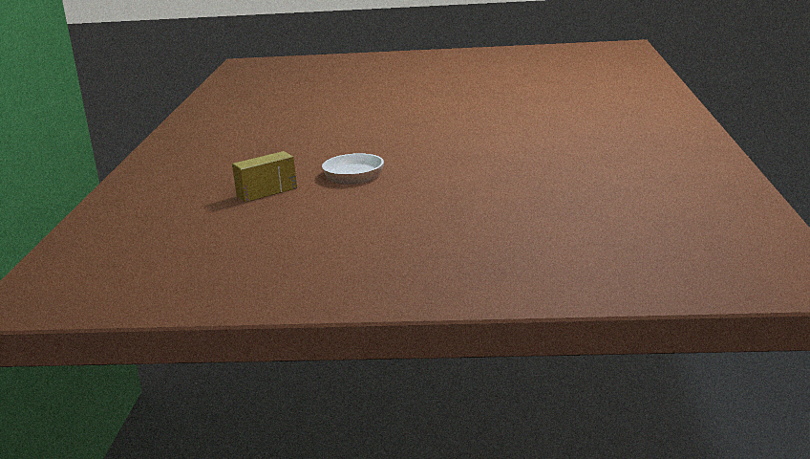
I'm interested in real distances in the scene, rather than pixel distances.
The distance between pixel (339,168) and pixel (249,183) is 10.5 centimeters.
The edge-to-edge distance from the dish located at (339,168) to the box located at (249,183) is 3.1 centimeters.
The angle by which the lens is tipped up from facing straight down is 67 deg.
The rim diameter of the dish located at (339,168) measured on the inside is 5.7 centimeters.
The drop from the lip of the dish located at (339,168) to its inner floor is 0.9 centimeters.
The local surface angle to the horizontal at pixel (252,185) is 90 deg.
